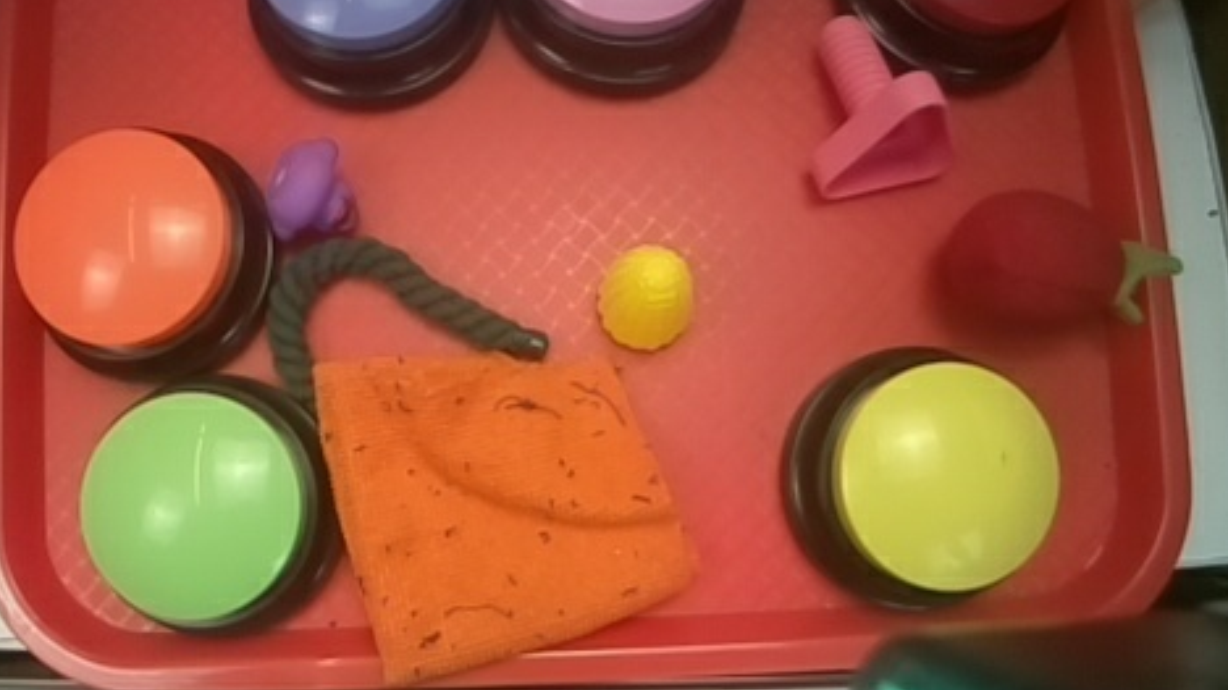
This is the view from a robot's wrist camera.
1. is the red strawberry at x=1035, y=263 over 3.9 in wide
no
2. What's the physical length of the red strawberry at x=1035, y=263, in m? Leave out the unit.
0.080
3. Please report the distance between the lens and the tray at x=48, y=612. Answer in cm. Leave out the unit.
28.5
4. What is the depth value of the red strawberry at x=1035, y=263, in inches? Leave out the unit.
10.4
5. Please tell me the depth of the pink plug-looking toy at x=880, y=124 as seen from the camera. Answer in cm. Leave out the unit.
27.4
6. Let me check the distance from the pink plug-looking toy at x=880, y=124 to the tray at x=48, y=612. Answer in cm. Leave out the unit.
31.8
